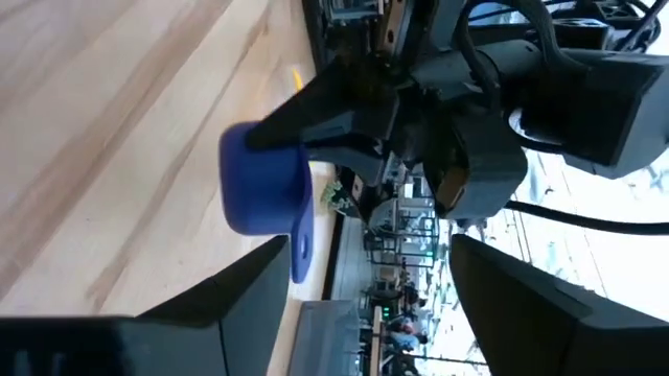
the surface at x=498, y=306 vs the surface at x=104, y=47 closest	the surface at x=498, y=306
the surface at x=559, y=33 vs the surface at x=341, y=127 closest	the surface at x=341, y=127
the surface at x=177, y=51 vs the surface at x=252, y=131 closest	the surface at x=252, y=131
the surface at x=140, y=145 distance from lens	20 cm
